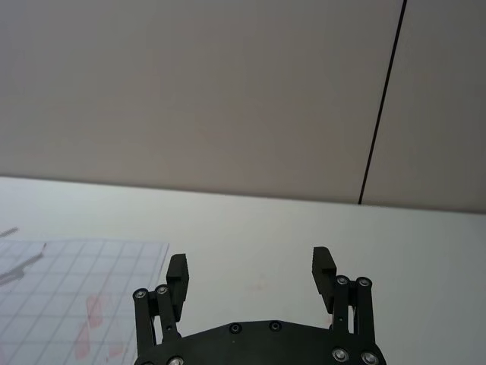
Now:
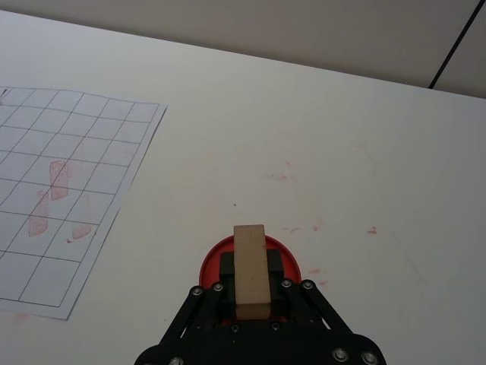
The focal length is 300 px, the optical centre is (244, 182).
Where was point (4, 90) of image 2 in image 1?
[44, 245]
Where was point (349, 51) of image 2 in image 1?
[294, 185]
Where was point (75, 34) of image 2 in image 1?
[93, 194]
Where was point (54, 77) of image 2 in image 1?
[81, 230]
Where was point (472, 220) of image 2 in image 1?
[397, 300]
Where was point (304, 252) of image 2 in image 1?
hidden
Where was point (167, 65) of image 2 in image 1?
[165, 211]
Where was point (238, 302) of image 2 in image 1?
out of view
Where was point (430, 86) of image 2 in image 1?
[359, 202]
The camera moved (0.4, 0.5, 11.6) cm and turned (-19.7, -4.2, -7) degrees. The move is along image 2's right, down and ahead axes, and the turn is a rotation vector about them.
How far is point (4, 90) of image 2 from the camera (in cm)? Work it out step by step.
In image 1: (44, 245)
Lens distortion: small
Corrected for the turn = (44, 245) rotated by (19.7, 4.2, 7) degrees = (74, 118)
Shift in x = 74 − 4 = 70 px
Pixels from centre = 74 − 244 = -170 px
Depth = (focal length × move right − pixels from centre × move ahead) ÷ shift = (300 × 0.4 − (-170) × 11.6) ÷ 70 = (120 − (-1972)) ÷ 70 = 2092 ÷ 70 = 29.9 cm
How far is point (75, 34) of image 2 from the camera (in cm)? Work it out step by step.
In image 1: (93, 194)
Lens distortion: small
Corrected for the turn = (93, 194) rotated by (19.7, 4.2, 7) degrees = (118, 71)
Shift in x = 118 − 75 = 43 px
Pixels from centre = 118 − 244 = -126 px
Depth = (focal length × move right − pixels from centre × move ahead) ÷ shift = (300 × 0.4 − (-126) × 11.6) ÷ 43 = (120 − (-1461.6)) ÷ 43 = 1581.6 ÷ 43 = 36.8 cm
